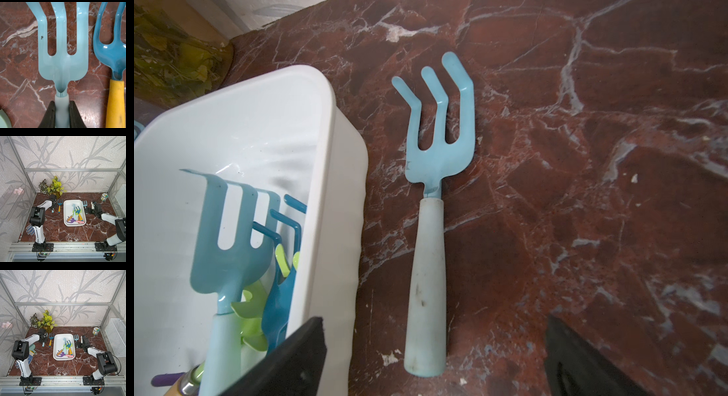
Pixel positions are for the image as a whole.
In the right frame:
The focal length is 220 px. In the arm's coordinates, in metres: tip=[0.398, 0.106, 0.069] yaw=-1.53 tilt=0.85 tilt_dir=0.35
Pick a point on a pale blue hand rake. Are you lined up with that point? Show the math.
Pale blue hand rake: at (227, 269)
Spot straight below the gripper: (463, 310)
Gap right in the image ≈ -0.176 m
Gap up in the image ≈ 0.023 m
Image right, in the arm's axes = (cos(yaw), sin(yaw)) = (cos(-1.53), sin(-1.53)) = (0.041, -0.999)
Image up, in the arm's axes = (-sin(yaw), cos(yaw)) = (0.999, 0.041)
Move = gap right × image right + gap up × image up = -0.176 × (0.041, -0.999) + 0.023 × (0.999, 0.041) = (0.016, 0.177) m
New position = tip + move = (0.398, 0.106) + (0.016, 0.177) = (0.414, 0.283) m
Length of the move = √(0.016² + 0.177²) = 0.178 m
Lined up (within 0.02 m)? 0.178 ≥ 0.02, so no
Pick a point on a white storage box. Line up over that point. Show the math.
White storage box: at (334, 192)
Spot straight below the gripper: (463, 310)
Gap right in the image ≈ -0.067 m
Gap up in the image ≈ 0.066 m
Image right, in the arm's axes = (cos(yaw), sin(yaw)) = (cos(-1.53), sin(-1.53)) = (0.041, -0.999)
Image up, in the arm's axes = (-sin(yaw), cos(yaw)) = (0.999, 0.041)
Move = gap right × image right + gap up × image up = -0.067 × (0.041, -0.999) + 0.066 × (0.999, 0.041) = (0.063, 0.070) m
New position = tip + move = (0.398, 0.106) + (0.063, 0.070) = (0.461, 0.176) m
Length of the move = √(0.063² + 0.070²) = 0.094 m
Lined up before moving (within 0.02 m)? 0.094 ≥ 0.02, so no
